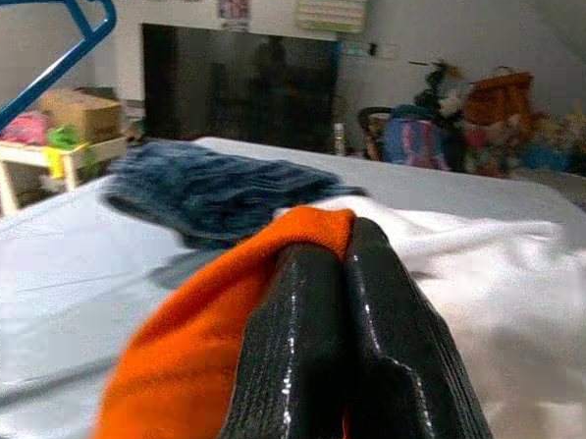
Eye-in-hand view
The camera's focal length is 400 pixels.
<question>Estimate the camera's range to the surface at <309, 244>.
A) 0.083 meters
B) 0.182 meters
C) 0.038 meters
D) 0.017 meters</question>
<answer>A) 0.083 meters</answer>
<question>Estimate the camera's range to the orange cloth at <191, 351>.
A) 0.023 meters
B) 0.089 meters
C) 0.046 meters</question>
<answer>B) 0.089 meters</answer>
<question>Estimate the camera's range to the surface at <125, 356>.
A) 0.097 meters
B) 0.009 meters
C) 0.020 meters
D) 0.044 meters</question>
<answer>A) 0.097 meters</answer>
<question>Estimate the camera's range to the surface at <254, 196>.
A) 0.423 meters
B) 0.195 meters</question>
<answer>A) 0.423 meters</answer>
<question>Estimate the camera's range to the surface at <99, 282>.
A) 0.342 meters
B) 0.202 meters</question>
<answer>A) 0.342 meters</answer>
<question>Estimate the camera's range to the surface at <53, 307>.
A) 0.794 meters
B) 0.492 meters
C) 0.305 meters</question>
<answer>C) 0.305 meters</answer>
